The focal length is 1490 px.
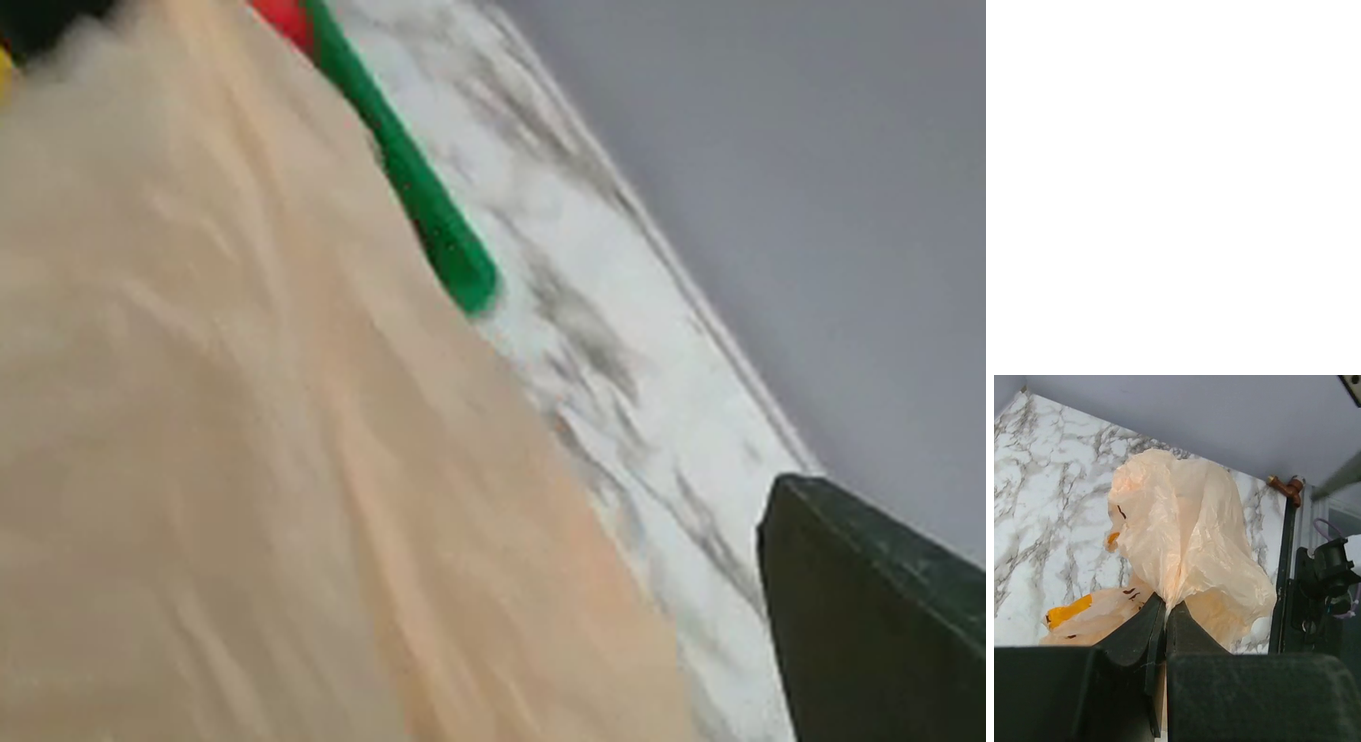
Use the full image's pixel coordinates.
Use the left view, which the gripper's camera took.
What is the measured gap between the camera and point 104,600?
202 millimetres

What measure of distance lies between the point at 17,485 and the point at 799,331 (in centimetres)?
64.0

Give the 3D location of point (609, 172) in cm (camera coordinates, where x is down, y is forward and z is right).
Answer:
(-11.7, 87.5, 6.7)

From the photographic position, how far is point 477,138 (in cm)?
85.0

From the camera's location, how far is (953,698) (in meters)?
0.104

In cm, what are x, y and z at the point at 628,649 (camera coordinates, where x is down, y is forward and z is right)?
(4.3, 23.4, 2.1)

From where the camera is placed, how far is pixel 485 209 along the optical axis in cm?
81.8

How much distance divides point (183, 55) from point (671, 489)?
569 millimetres

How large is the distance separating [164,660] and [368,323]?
5.4 centimetres

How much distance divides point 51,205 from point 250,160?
0.093ft

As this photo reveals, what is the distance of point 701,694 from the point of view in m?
0.686

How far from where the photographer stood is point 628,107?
86.9 centimetres

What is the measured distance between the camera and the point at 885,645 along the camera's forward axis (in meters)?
0.117

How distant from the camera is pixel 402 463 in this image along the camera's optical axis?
21.2 centimetres

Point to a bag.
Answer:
(186, 425)
